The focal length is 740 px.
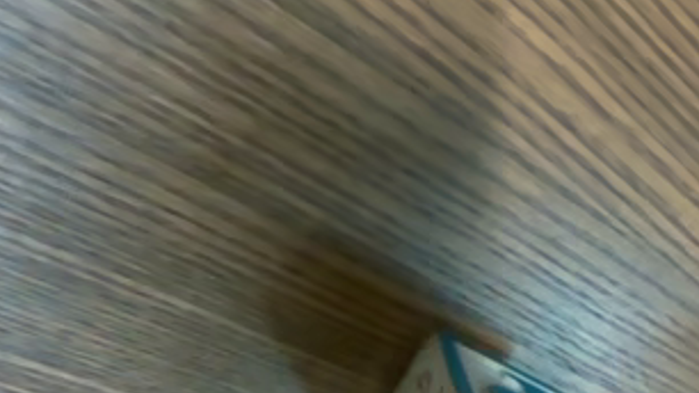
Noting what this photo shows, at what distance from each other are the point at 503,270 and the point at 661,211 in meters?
0.033

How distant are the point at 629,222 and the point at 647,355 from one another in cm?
3.1

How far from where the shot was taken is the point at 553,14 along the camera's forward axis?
11.4cm

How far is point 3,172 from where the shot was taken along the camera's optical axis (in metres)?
0.101

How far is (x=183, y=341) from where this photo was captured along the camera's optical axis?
115mm

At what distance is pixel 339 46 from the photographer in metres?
0.107

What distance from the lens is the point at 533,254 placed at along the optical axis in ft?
0.419

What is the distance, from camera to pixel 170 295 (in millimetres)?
112

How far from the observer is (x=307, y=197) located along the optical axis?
0.113 meters

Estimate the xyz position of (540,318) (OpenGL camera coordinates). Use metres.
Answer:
(0.035, -0.022, -0.133)

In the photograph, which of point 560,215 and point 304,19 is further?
point 560,215

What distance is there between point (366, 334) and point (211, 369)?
2.5 centimetres

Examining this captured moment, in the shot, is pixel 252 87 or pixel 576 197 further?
pixel 576 197

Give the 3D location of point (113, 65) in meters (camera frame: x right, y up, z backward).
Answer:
(-0.030, 0.017, -0.100)

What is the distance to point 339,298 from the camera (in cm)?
12.0

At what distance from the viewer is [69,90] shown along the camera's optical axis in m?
0.099

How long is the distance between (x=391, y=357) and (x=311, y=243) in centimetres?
2.6

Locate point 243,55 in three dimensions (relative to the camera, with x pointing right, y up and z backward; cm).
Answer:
(-1.4, 1.9, -10.3)

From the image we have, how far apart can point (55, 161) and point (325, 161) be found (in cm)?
3.6

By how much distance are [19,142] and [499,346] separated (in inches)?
3.29

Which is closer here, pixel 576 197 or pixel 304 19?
pixel 304 19
